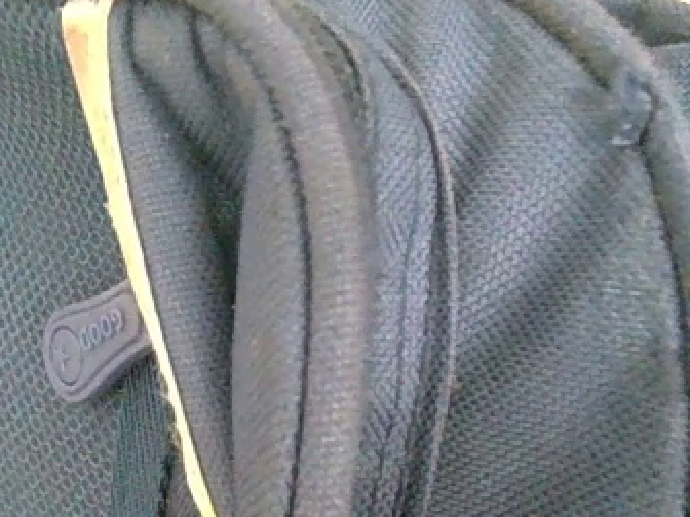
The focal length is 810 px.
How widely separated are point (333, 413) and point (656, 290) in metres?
0.046

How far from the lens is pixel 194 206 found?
9.4 cm

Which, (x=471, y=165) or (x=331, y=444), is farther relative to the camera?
(x=471, y=165)

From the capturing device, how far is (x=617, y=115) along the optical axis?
104 millimetres

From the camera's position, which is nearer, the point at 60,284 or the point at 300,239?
the point at 300,239

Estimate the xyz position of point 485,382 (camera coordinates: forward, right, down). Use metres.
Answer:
(0.099, 0.017, 0.015)

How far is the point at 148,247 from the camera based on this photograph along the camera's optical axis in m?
0.092

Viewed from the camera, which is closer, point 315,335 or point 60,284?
point 315,335

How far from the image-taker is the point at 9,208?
11.1 cm

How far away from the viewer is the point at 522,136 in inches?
4.08

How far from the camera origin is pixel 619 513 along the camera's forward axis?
0.309 ft

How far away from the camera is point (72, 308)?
10.8 centimetres

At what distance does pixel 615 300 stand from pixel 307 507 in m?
0.048

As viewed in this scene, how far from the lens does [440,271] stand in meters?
0.096

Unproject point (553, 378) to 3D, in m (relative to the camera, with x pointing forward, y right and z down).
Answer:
(0.098, 0.025, 0.015)

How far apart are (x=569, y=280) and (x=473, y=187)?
16mm

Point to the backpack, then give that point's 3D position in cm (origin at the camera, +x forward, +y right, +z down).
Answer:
(313, 368), at (7.5, -0.3, 1.0)
